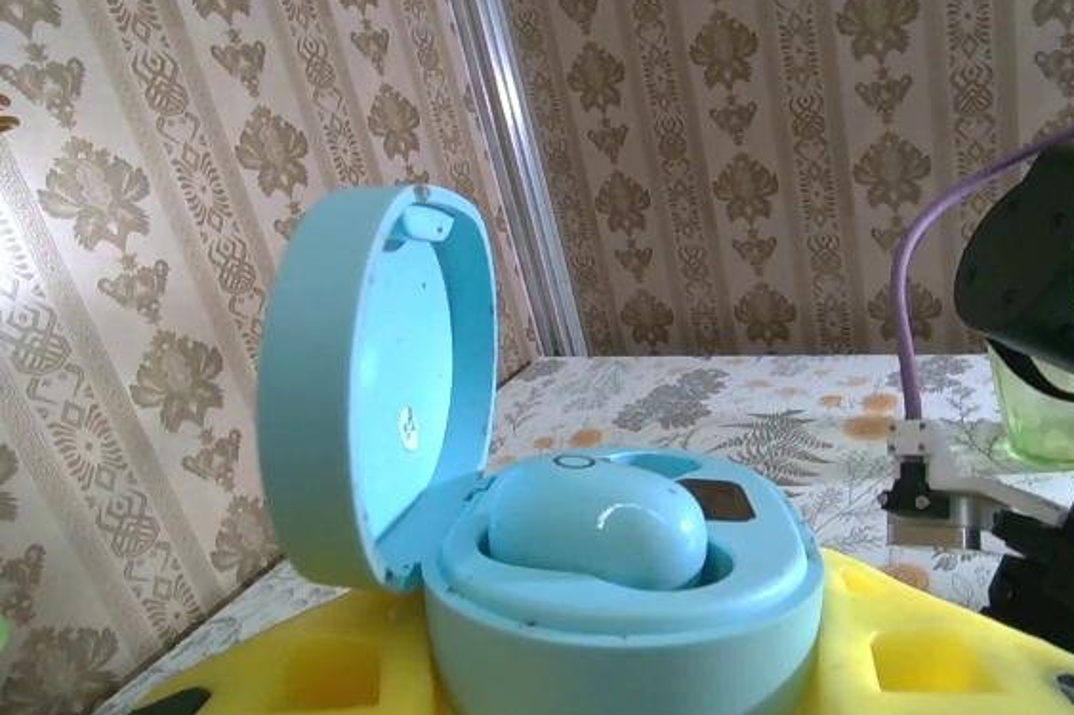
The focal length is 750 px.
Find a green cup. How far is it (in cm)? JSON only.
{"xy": [1050, 431], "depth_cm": 46.8}
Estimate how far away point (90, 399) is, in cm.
47.6
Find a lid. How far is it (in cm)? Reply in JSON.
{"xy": [384, 416], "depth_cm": 8.0}
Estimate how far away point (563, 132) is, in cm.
81.7
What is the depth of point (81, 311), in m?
0.473
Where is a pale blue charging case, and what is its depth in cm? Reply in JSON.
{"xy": [586, 679], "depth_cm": 5.7}
